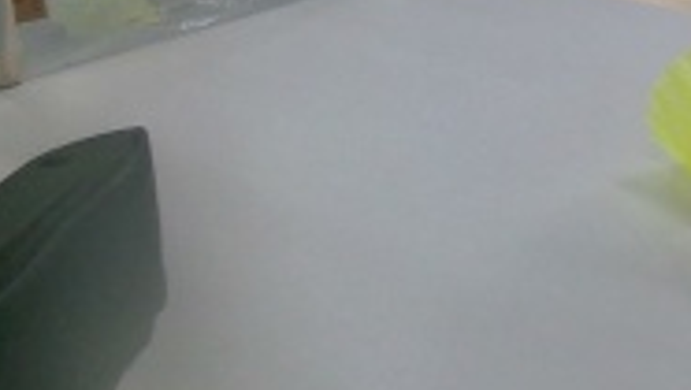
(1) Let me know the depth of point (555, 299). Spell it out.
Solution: nine inches
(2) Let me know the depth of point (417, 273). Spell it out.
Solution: ten inches
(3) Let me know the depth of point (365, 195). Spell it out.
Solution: twelve inches
